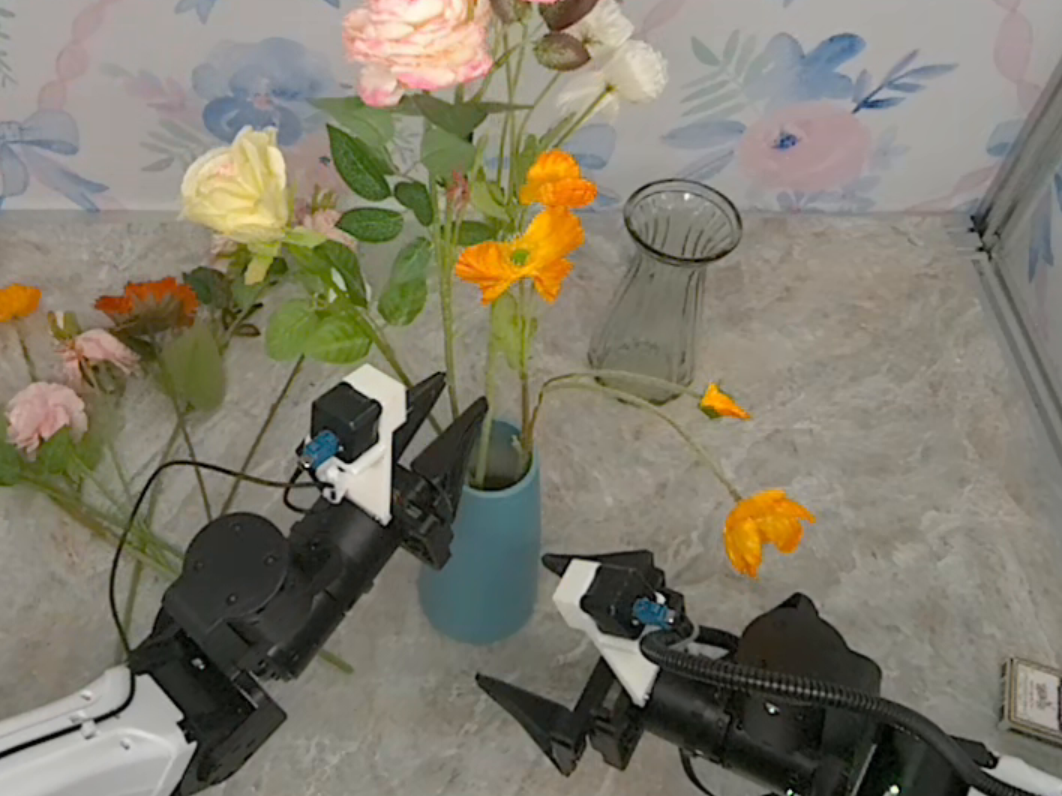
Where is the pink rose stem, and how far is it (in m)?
(32, 414), 0.996 m
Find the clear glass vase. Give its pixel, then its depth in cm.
(645, 341), 111.4 cm
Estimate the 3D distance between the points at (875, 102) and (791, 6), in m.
0.166
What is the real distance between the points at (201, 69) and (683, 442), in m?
0.597
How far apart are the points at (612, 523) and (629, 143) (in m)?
0.427
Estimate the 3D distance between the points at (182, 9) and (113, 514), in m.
0.480
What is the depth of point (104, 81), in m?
1.129
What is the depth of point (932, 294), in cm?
117.4
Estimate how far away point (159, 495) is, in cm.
101.1
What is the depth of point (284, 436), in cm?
105.8
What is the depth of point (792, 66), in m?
1.125
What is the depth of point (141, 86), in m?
1.136
